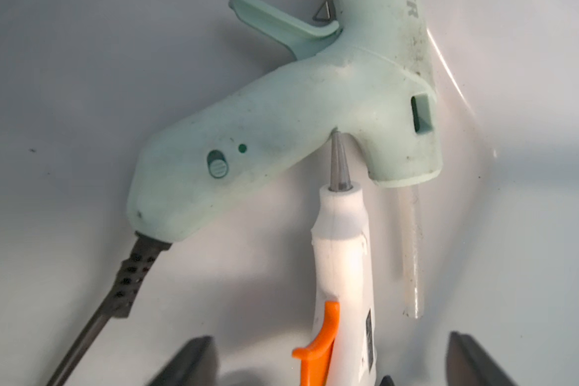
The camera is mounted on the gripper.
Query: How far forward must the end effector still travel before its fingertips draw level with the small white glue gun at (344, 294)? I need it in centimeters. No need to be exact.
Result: ~3cm
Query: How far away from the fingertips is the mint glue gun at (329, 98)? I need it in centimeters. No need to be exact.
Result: ~8cm
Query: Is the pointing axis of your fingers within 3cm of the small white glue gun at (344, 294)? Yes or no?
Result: Yes
